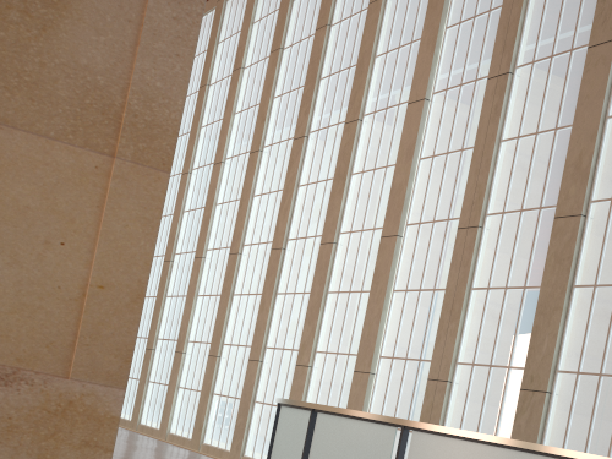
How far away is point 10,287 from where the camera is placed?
954 cm

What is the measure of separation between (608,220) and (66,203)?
13.6 metres

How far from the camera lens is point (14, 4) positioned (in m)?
9.75

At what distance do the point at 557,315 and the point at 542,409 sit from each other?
1.86 metres

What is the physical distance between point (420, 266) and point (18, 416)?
17701mm

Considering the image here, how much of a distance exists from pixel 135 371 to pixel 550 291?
24.8 metres

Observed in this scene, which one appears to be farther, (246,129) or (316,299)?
(246,129)

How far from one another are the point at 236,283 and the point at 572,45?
15796 millimetres

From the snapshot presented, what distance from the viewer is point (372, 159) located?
1176 inches

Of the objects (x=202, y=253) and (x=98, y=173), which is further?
(x=202, y=253)

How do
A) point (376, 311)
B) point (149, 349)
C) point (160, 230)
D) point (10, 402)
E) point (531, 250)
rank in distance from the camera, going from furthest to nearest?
point (160, 230)
point (149, 349)
point (376, 311)
point (531, 250)
point (10, 402)

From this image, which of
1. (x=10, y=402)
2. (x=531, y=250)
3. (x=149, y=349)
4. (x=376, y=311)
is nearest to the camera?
(x=10, y=402)

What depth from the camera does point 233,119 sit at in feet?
131

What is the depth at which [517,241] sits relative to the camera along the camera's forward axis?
23.2 meters

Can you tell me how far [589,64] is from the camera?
74.0 ft

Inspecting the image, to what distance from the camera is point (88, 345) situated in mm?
9792

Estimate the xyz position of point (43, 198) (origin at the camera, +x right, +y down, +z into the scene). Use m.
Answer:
(-2.35, -0.27, 9.73)

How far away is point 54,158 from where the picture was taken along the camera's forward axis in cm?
981

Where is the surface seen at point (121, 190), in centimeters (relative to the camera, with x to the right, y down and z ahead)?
(-169, -35, 1005)

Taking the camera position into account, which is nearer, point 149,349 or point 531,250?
point 531,250

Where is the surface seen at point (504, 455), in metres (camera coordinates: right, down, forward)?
(2.36, 2.67, 12.66)

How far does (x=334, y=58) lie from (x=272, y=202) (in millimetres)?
4871

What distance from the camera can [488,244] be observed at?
24.1 meters
